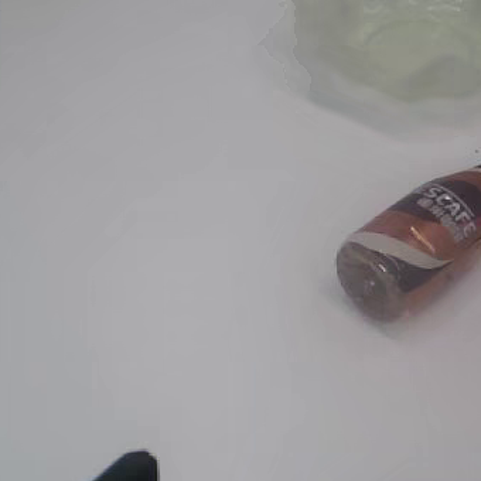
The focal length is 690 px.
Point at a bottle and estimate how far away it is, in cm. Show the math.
Pixel: (413, 248)
Edges: (424, 185), (471, 249)
Size in pixels = sqrt((471 - 424)^2 + (249 - 185)^2) = 79 px
Actual size: about 4.7 cm
Depth = focal length * actual size / size in pixels = 690 * 4.7 / 79 = 41.1 cm
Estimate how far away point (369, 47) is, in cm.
59.0
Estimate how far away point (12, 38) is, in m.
0.61
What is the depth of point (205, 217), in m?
0.48
